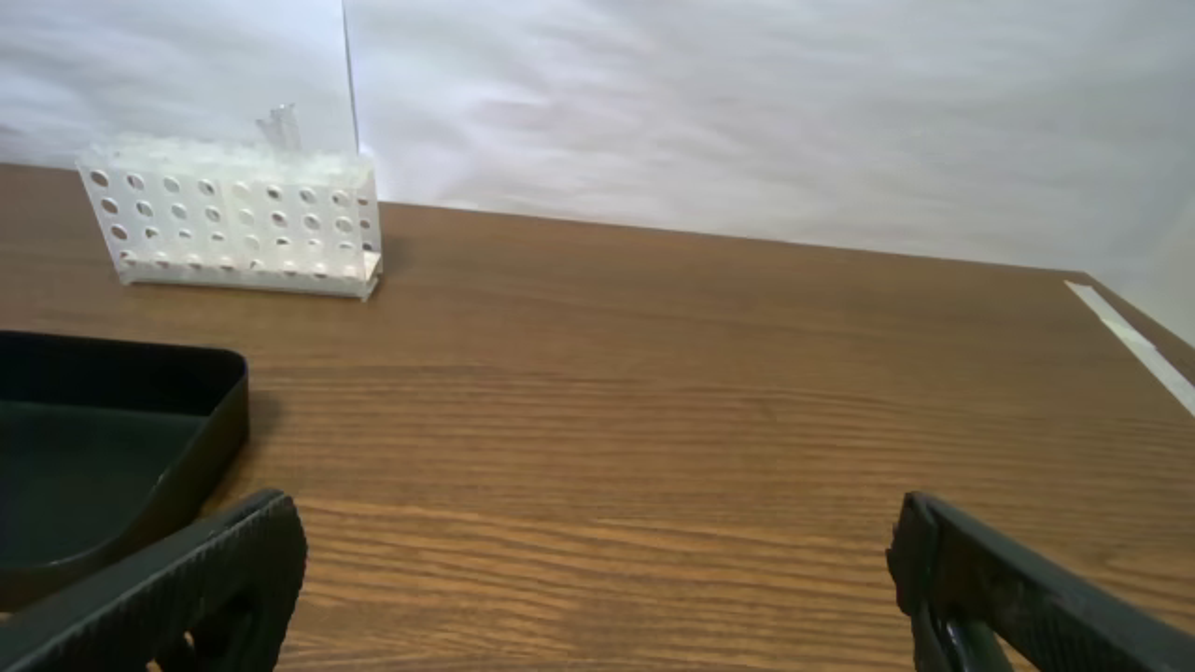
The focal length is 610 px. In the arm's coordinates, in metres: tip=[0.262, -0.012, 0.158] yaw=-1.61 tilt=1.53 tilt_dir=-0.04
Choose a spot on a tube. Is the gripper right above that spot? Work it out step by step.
Tube: at (281, 127)
Spot straight below the gripper: below the image
Offset right in the image ≈ -0.222 m
Offset up in the image ≈ 0.362 m
Image right, in the arm's axes = (cos(yaw), sin(yaw)) = (cos(-1.61), sin(-1.61)) = (-0.039, -0.999)
Image up, in the arm's axes = (-sin(yaw), cos(yaw)) = (0.999, -0.039)
Move = offset right · image right + offset up · image up = -0.222 · (-0.039, -0.999) + 0.362 · (0.999, -0.039) = (0.370, 0.208) m
Target = tip + move = (0.262, -0.012) + (0.370, 0.208) = (0.632, 0.196) m
Length of the move = √(0.370² + 0.208²) = 0.424 m
Lined up (within 0.02 m)? 0.424 ≥ 0.02, so no
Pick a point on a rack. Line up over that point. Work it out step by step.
Rack: at (236, 221)
Spot straight below the gripper: below the image
Offset right in the image ≈ -0.252 m
Offset up in the image ≈ 0.336 m
Image right, in the arm's axes = (cos(yaw), sin(yaw)) = (cos(-1.61), sin(-1.61)) = (-0.039, -0.999)
Image up, in the arm's axes = (-sin(yaw), cos(yaw)) = (0.999, -0.039)
Move = offset right · image right + offset up · image up = -0.252 · (-0.039, -0.999) + 0.336 · (0.999, -0.039) = (0.345, 0.239) m
Target = tip + move = (0.262, -0.012) + (0.345, 0.239) = (0.607, 0.227) m
Length of the move = √(0.345² + 0.239²) = 0.420 m
Already lined up (within 0.02 m)? 0.420 ≥ 0.02, so no
